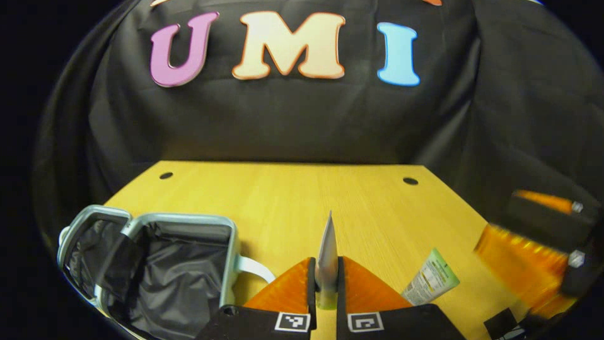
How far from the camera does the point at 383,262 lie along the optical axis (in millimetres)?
307

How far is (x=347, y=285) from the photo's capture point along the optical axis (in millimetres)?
95

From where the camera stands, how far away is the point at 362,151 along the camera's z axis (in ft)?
2.288

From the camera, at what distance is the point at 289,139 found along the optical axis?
67.8cm

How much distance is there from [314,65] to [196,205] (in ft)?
1.865

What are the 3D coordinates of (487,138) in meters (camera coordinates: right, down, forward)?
(0.713, -0.150, 0.527)

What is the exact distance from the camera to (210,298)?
0.707ft

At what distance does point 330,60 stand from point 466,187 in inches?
32.16

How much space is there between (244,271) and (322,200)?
29.0 centimetres

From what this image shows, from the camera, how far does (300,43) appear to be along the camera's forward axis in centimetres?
51.2

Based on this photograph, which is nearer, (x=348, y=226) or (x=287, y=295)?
(x=287, y=295)

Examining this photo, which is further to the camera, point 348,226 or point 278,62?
point 278,62

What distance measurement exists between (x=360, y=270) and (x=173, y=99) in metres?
0.781

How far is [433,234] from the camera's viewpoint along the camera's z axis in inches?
14.06

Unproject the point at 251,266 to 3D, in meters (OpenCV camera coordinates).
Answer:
(-0.082, 0.167, 0.273)

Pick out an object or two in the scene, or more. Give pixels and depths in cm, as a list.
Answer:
- suitcase (178, 272): 25.2 cm
- small pale tube (326, 253): 10.5 cm

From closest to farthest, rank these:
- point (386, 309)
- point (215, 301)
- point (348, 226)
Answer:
point (386, 309), point (215, 301), point (348, 226)

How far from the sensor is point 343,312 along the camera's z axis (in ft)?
0.224
